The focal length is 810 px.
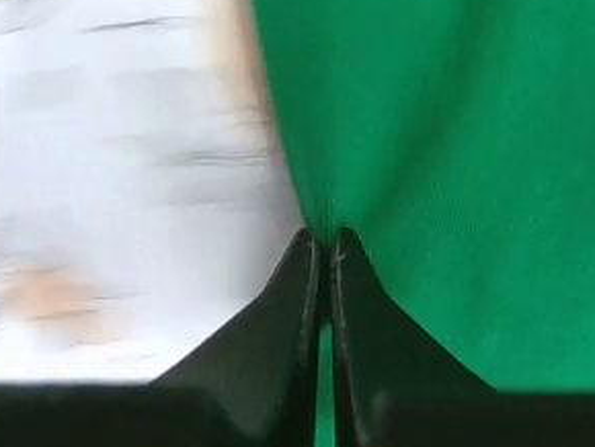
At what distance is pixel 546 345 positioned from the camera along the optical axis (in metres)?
0.166

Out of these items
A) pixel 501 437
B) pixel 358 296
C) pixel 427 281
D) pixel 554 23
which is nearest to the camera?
pixel 501 437

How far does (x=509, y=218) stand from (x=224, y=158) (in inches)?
2.14

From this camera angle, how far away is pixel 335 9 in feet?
0.424

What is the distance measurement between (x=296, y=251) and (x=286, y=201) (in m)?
0.020

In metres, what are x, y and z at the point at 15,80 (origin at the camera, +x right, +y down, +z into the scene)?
(-0.047, -0.024, 0.135)

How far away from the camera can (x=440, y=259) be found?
15.5cm

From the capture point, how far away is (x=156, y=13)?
0.424 ft

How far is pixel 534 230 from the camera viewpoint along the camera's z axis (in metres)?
0.153

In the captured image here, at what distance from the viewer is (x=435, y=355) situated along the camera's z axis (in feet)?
0.294

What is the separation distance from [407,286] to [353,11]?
5.6cm

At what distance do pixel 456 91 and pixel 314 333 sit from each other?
58 millimetres

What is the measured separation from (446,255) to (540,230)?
0.061 feet

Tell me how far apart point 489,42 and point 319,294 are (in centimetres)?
5.3

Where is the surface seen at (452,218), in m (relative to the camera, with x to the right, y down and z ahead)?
(0.029, -0.001, 0.151)

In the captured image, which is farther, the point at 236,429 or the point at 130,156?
the point at 130,156

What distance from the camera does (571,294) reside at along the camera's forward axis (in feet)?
0.526

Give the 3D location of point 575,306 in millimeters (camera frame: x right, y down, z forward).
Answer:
(56, 17, 162)

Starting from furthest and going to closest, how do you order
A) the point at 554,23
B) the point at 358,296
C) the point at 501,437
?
the point at 554,23 > the point at 358,296 > the point at 501,437

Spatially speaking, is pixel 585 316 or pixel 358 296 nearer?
pixel 358 296

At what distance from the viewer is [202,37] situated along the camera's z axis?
131 millimetres

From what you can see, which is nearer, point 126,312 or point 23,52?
point 23,52

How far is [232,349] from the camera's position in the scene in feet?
0.298
